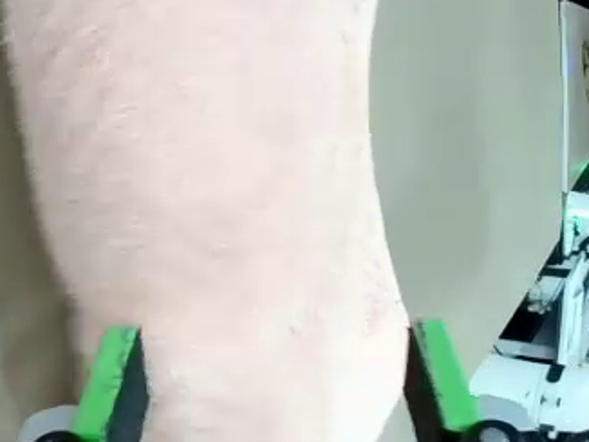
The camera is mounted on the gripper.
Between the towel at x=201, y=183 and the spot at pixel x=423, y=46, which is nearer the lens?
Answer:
The towel at x=201, y=183
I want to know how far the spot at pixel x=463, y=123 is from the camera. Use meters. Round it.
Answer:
0.57 m
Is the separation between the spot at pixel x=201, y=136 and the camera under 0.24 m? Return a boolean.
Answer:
True
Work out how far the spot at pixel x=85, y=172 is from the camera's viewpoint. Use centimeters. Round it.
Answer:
17 cm
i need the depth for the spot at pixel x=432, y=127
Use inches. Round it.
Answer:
20 in
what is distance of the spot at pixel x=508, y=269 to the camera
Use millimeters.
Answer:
772 mm
